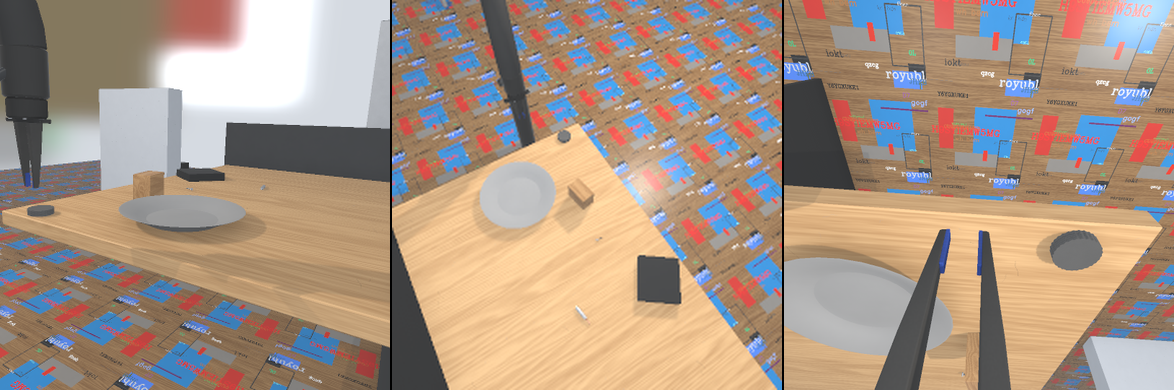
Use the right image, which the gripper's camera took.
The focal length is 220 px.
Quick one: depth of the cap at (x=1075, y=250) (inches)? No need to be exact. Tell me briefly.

I'd estimate 9 in.

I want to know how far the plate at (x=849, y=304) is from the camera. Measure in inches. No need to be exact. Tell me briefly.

The plate at (x=849, y=304) sits about 12 in away.

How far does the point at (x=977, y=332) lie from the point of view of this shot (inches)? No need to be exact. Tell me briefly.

14 in or so.

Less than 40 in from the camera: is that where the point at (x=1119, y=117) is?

yes

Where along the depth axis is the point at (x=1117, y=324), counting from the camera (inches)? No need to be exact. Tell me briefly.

62 in, roughly.

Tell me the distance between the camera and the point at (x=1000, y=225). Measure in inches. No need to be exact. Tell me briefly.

About 9 in.

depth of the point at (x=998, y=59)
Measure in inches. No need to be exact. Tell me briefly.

26 in.

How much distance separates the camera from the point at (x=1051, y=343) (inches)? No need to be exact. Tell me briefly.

Approximately 15 in.

